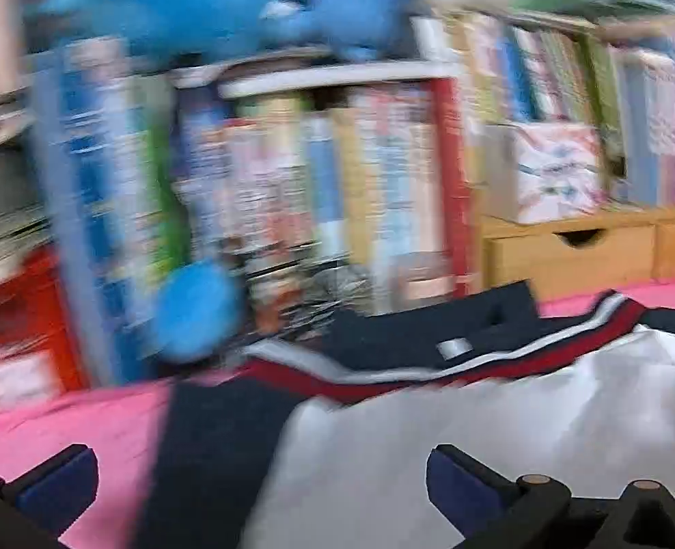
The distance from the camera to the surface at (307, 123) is 42.1 centimetres.
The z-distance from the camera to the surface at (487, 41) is 47.3 centimetres.
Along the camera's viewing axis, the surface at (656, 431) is 27.6 centimetres out.
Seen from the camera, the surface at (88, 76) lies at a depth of 32.7 centimetres.
